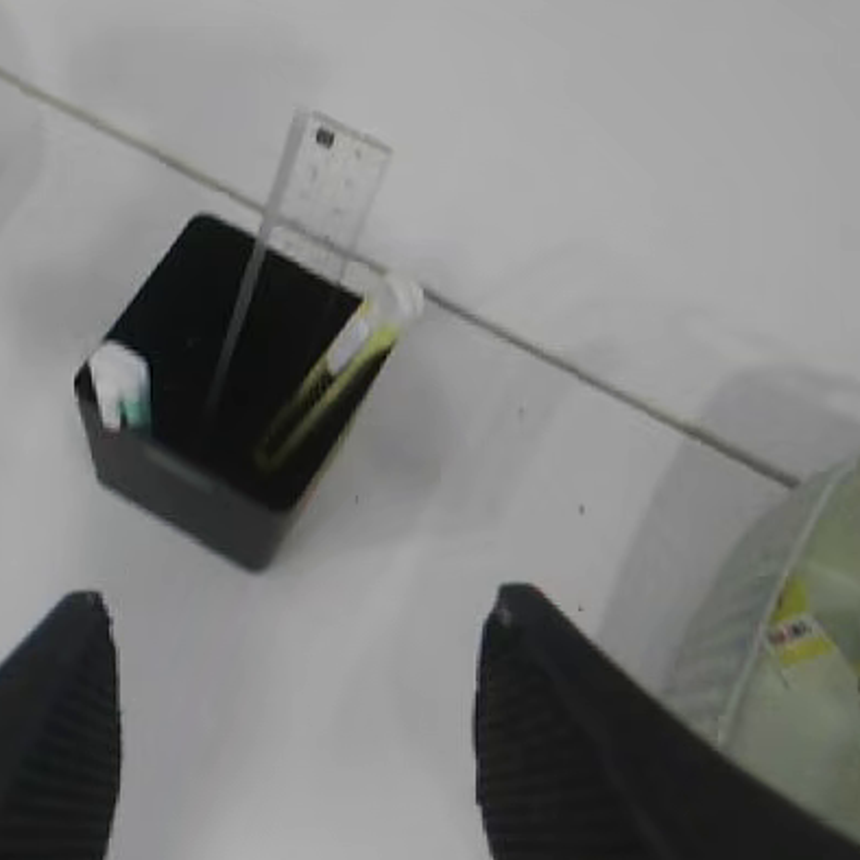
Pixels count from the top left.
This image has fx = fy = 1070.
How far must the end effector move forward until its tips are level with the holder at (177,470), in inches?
around 7.3 inches
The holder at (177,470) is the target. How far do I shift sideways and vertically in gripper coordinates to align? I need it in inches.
left 1.2 inches; down 3.2 inches
